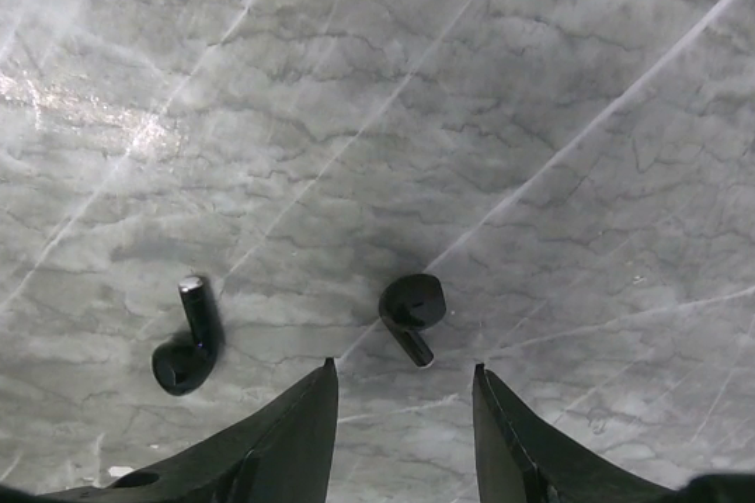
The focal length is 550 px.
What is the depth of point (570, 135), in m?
0.138
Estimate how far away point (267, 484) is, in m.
0.086
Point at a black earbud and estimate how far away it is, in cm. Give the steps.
Position in the image: (413, 301)
Endpoints: (382, 320), (441, 320)
Apparent size = 441 - 382 = 59 px
Physical size ~ 1.6 cm
Distance from the camera = focal length * physical size / apparent size = 550 * 1.6 / 59 = 14.9 cm
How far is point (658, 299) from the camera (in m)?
0.170
